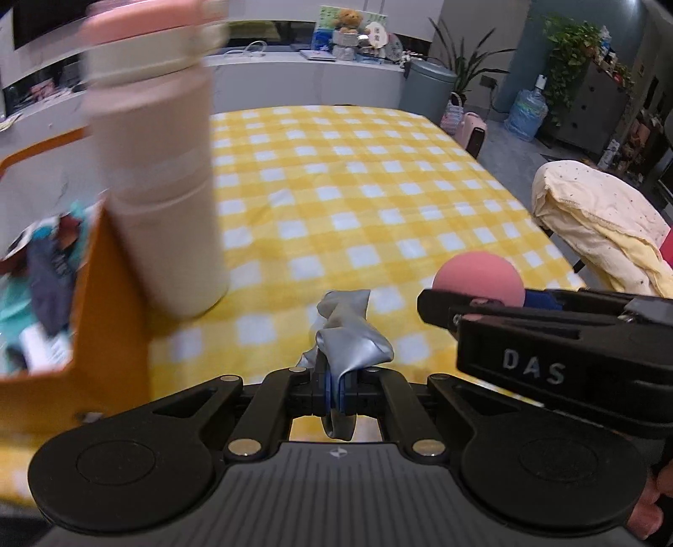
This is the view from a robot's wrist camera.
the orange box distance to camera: 0.18 meters
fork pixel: not visible
